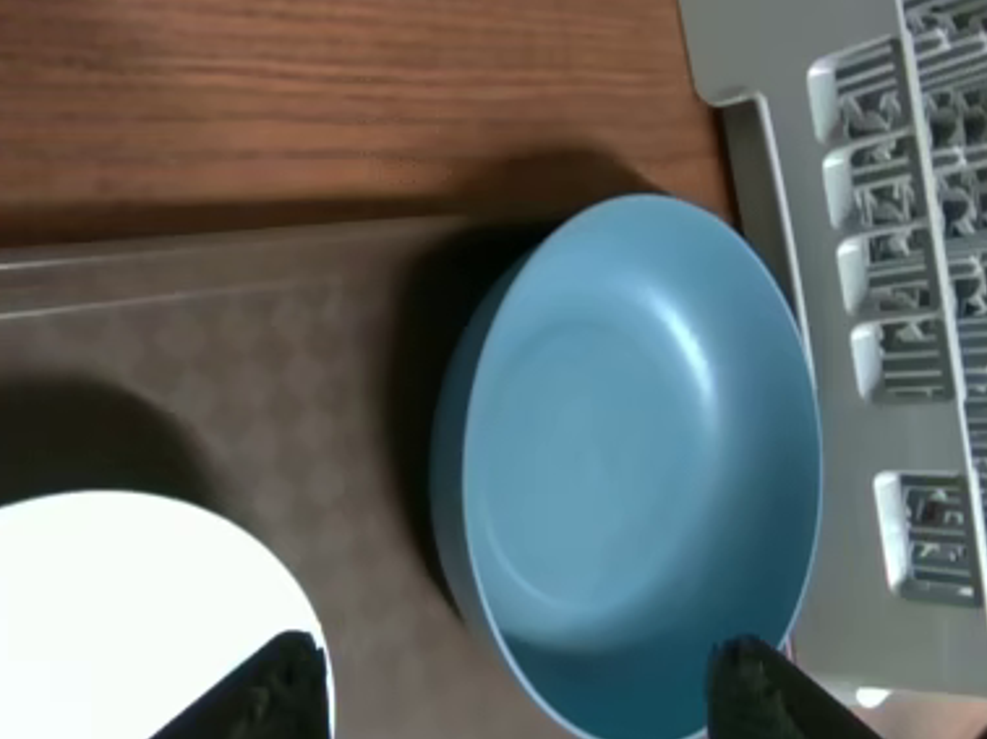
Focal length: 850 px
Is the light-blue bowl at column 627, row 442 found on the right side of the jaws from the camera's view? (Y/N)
Y
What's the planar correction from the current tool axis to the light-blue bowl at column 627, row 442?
4.9 cm to the right, then 11.4 cm down
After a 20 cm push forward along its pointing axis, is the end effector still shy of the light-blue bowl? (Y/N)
Y
